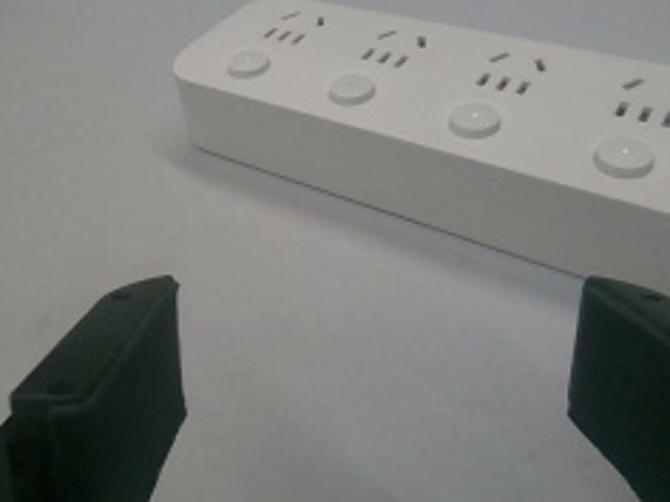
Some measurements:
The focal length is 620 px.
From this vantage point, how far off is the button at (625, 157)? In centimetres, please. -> Roughly 16.4 centimetres
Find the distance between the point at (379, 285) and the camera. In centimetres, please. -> Roughly 18.6 centimetres
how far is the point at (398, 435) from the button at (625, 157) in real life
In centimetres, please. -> Roughly 9.2 centimetres
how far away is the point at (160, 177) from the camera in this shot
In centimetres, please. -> Roughly 23.0 centimetres
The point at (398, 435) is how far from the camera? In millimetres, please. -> Roughly 152 millimetres
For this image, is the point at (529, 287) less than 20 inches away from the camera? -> Yes
